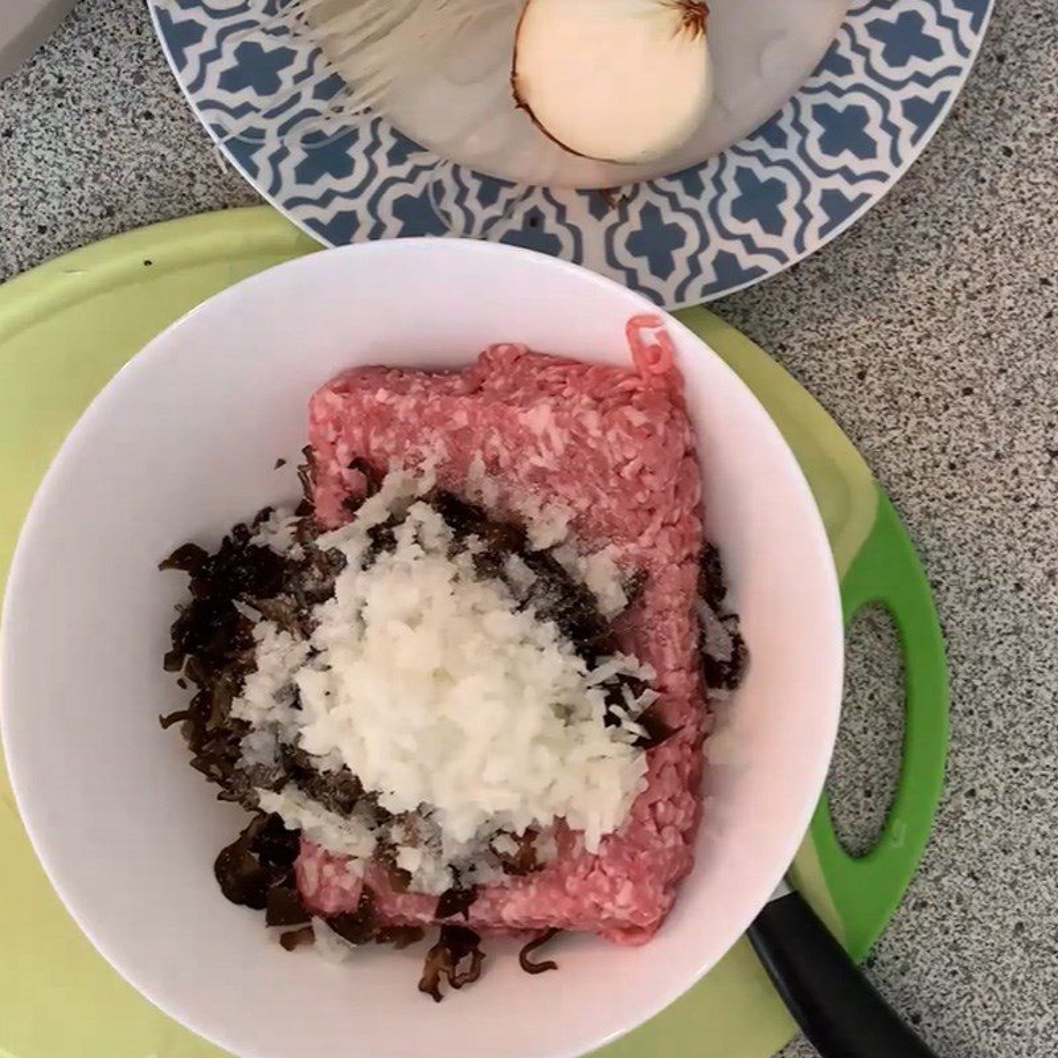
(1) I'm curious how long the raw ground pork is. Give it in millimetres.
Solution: 176 millimeters end to end.
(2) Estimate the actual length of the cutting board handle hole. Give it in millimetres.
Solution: It's about 84 millimeters long.
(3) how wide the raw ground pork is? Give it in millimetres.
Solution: The raw ground pork: about 109 millimeters.
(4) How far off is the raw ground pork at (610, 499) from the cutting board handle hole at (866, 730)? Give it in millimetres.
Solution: Just about 137 millimeters.
